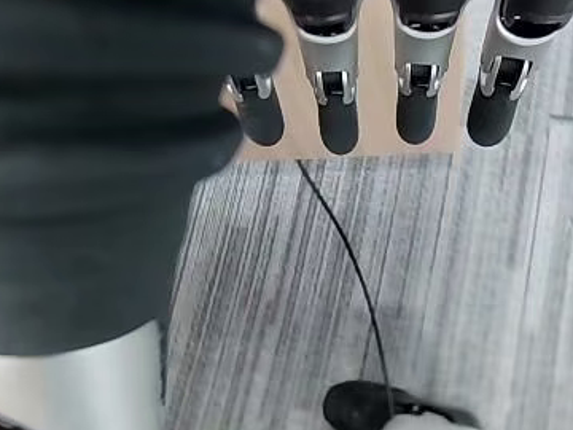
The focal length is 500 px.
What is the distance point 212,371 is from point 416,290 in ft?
0.90

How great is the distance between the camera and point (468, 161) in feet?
2.05

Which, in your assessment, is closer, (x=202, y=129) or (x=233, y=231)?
(x=202, y=129)

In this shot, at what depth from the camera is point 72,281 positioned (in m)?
0.06

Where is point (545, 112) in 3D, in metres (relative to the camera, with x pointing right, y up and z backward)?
(0.321, 0.127, -0.619)

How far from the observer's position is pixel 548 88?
626 mm

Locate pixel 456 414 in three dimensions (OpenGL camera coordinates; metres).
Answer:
(0.195, -0.230, -0.555)

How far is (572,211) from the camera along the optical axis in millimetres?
583

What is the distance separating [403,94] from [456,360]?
0.47 meters

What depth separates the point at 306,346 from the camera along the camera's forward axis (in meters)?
0.61

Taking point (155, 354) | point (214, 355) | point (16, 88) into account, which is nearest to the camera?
point (16, 88)

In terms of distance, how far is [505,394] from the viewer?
549 millimetres

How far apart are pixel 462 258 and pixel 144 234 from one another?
1.902 feet

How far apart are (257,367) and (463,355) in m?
0.25

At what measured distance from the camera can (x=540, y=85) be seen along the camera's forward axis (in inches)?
24.73

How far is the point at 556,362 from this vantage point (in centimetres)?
54.6

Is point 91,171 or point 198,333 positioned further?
point 198,333

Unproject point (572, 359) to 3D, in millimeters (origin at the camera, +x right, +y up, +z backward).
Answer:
(324, -163, -543)

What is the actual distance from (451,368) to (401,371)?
57mm

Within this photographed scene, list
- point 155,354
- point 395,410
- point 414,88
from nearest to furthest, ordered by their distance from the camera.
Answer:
1. point 155,354
2. point 414,88
3. point 395,410

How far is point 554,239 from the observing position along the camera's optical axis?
57.9 cm
